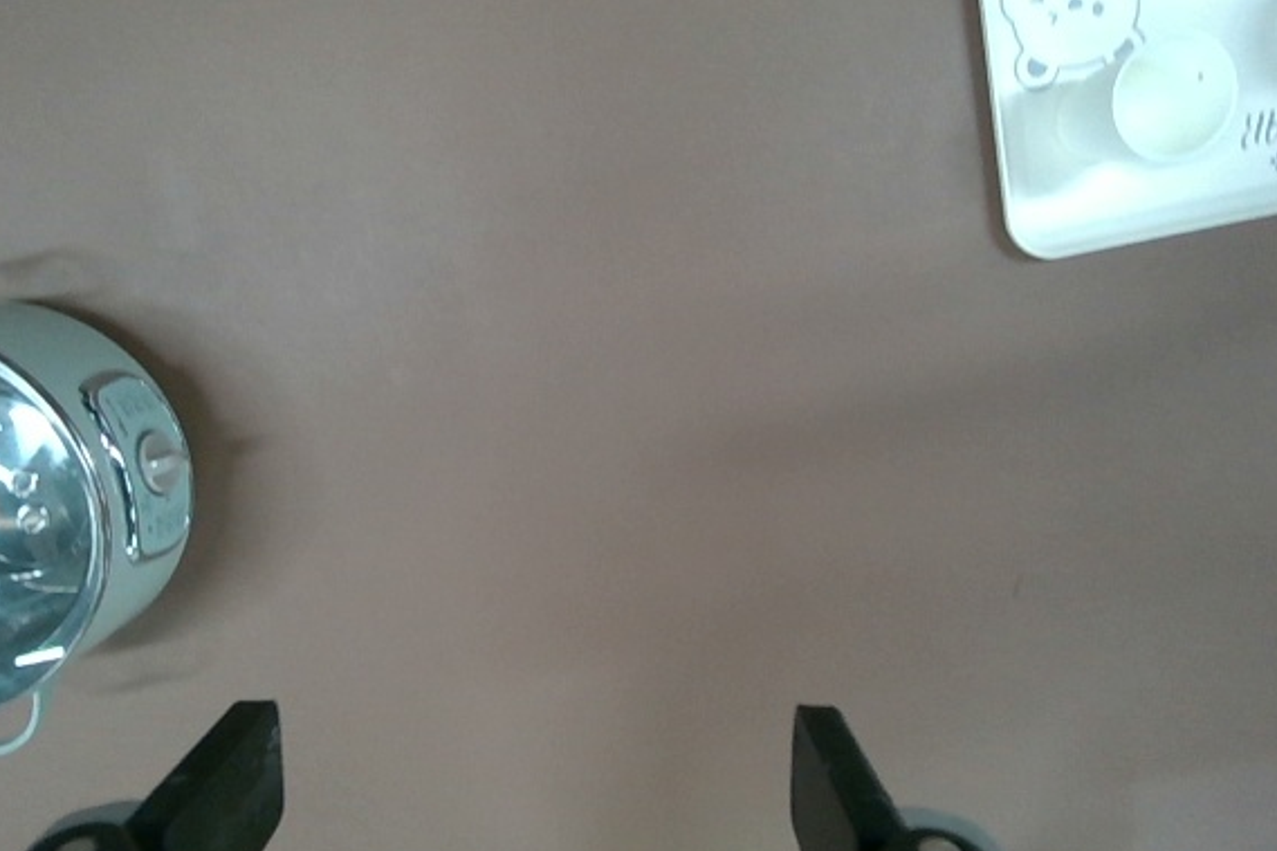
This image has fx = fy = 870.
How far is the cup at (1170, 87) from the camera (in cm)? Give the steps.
Actual span ≈ 7.0 cm
Edge pixels: (1154, 47), (1196, 152)
Span in pixels = √((1196 − 1154)² + (152 − 47)²) = 113 px
Distance = focal length × actual span ÷ span in pixels = 870 × 7.0 ÷ 113 = 53.9 cm
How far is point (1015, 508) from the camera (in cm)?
65.6
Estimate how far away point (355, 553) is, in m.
0.647
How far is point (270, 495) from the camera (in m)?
0.637
